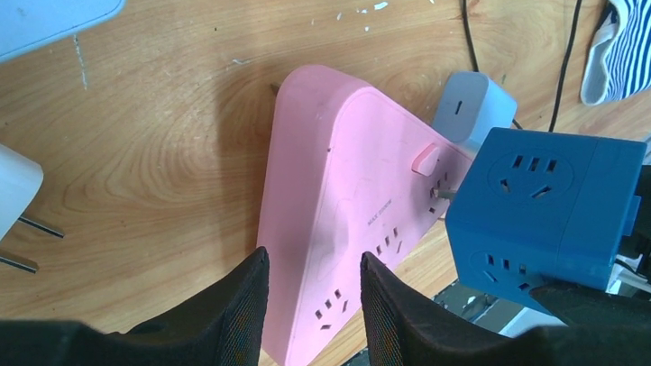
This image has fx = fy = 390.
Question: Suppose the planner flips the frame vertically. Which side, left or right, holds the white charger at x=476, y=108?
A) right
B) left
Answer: A

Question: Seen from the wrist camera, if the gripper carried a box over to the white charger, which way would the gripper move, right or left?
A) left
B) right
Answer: B

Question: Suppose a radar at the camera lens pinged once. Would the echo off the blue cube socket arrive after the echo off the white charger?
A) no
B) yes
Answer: A

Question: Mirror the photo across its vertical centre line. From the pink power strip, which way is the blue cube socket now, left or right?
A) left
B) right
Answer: A

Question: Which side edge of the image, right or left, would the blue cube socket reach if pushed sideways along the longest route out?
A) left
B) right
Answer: A

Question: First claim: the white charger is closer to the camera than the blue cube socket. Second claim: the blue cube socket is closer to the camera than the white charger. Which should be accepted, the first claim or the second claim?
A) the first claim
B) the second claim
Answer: B

